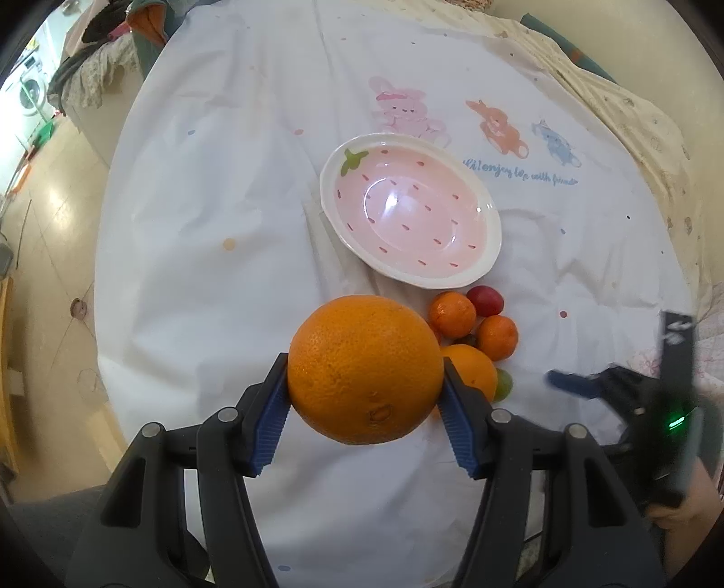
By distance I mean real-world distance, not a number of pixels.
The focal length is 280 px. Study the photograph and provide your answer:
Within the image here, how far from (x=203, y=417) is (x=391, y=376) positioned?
0.155m

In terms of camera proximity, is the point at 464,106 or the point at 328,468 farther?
the point at 464,106

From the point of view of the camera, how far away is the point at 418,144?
30.3 cm

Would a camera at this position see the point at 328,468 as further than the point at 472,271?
No

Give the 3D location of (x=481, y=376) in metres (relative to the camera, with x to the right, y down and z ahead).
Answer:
(0.090, 0.066, 0.193)

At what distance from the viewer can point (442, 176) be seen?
310mm

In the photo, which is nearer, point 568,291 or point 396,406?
point 396,406

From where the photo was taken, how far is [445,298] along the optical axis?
22.9cm

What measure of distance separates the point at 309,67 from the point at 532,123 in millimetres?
428

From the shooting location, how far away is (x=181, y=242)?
7.69 inches

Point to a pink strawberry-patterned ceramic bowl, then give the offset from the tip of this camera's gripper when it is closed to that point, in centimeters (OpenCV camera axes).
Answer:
[491, 235], offset (13.8, -9.4, 14.5)

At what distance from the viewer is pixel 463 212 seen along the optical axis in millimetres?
302

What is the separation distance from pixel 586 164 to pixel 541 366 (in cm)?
48.3

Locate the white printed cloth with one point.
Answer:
[203, 281]

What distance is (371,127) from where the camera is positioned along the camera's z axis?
1.037ft

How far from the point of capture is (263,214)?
0.224 meters

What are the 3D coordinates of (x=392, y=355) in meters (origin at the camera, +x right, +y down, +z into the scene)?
(0.009, 0.021, 0.087)

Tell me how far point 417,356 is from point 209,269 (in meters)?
0.181

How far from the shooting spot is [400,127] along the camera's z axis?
0.330m
